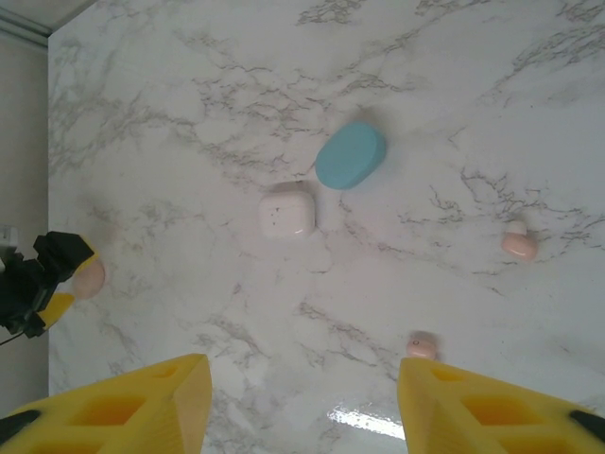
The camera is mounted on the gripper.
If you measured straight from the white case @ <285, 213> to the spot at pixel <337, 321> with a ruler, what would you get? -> 10.6 centimetres
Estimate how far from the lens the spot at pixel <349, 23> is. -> 32.2 centimetres
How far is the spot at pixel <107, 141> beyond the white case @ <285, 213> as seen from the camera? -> 21.3 centimetres
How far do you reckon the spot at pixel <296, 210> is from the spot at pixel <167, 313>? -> 24.3 centimetres
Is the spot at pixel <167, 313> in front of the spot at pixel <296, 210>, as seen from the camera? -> no
